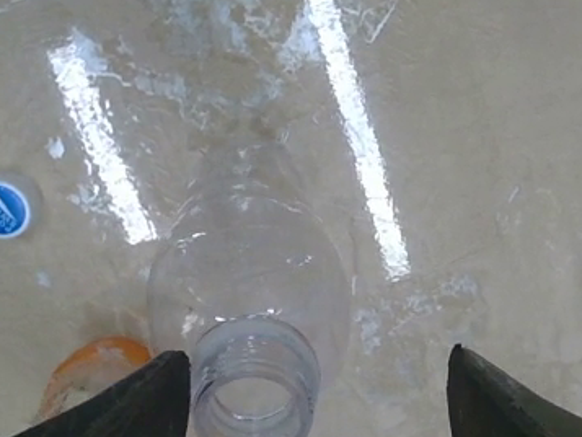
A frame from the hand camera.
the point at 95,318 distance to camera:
13.8 in.
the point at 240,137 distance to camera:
12.9 in.
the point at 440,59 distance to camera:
12.7 in.
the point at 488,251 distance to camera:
13.9 in.
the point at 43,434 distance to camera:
3.5 in.
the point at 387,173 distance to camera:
13.3 in.
